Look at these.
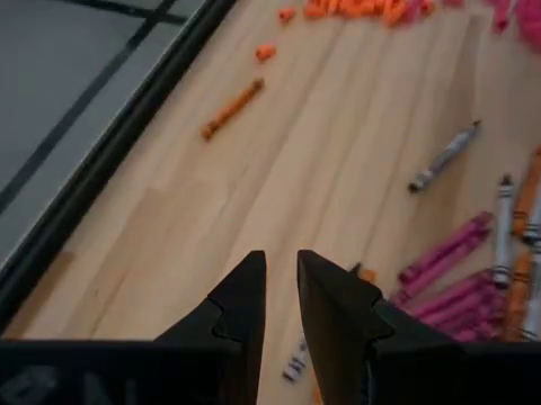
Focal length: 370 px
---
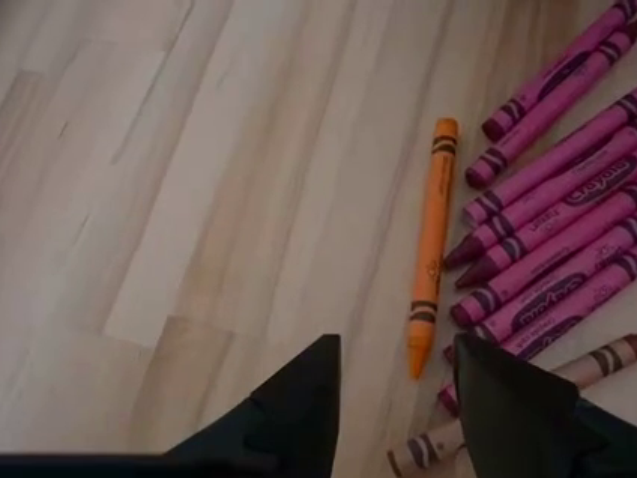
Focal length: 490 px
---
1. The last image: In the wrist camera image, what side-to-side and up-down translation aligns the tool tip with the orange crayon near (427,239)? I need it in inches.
right by 0.4 in / up by 0.4 in
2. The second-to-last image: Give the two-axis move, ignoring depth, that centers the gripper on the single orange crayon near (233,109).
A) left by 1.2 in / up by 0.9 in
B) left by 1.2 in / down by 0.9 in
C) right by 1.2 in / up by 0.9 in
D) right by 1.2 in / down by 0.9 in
A
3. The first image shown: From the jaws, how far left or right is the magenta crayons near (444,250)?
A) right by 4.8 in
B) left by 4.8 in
A
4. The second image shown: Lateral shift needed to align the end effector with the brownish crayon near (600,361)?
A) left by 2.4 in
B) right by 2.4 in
B
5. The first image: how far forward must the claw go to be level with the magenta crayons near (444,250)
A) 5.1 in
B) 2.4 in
A
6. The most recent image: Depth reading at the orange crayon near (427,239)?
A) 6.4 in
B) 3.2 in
A
